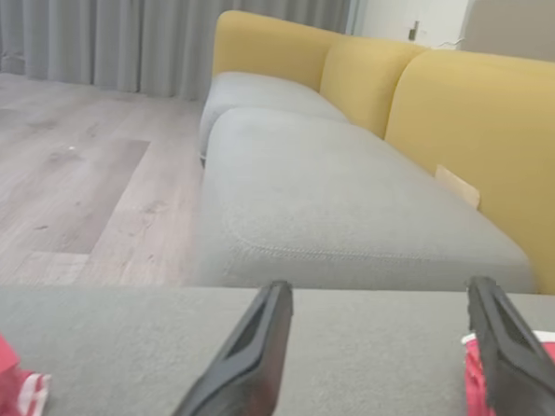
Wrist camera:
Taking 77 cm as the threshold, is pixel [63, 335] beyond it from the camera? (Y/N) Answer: N.
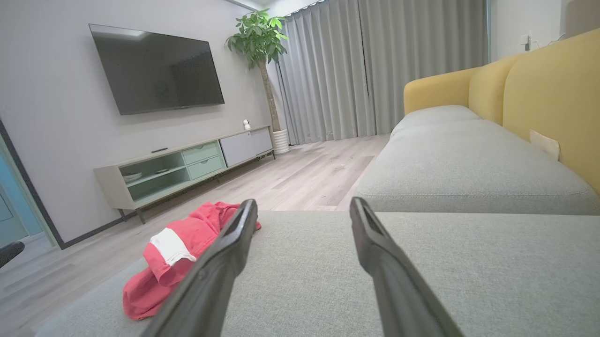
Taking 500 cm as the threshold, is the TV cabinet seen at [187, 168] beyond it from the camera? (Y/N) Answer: N.
